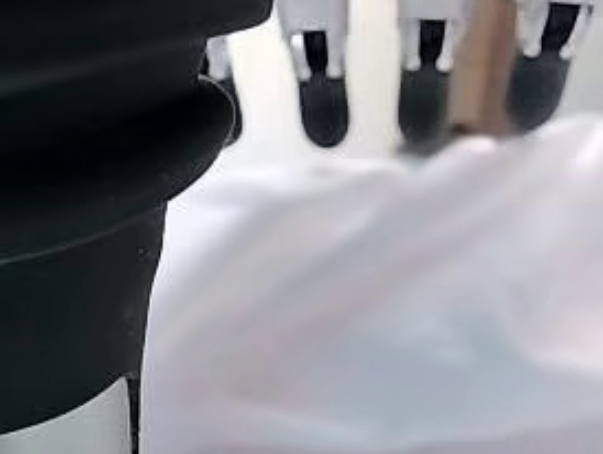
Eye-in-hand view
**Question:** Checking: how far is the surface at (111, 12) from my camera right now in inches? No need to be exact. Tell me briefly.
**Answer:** The camera is 2 inches from the surface at (111, 12).

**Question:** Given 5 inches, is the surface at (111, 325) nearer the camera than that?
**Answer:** yes

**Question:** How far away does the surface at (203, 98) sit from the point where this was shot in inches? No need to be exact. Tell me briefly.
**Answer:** It's roughly 2 inches from the lens.

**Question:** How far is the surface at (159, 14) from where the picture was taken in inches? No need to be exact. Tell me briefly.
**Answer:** Looks like 2 inches.

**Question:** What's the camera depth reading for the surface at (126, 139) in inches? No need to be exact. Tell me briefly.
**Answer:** 2 inches, roughly.

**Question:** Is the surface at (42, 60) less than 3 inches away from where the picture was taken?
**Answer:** yes

